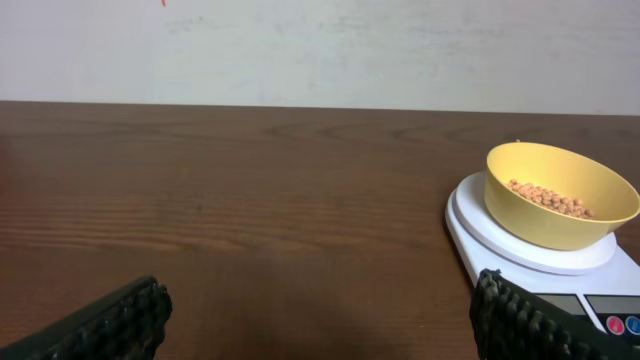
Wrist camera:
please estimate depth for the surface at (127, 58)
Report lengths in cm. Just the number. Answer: 53.6
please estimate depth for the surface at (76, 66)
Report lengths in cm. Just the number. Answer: 53.9
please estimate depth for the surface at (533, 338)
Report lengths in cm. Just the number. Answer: 7.1
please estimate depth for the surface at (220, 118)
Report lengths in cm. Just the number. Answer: 54.5
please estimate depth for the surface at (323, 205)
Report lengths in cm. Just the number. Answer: 37.0
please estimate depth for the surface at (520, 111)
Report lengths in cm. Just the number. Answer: 63.3
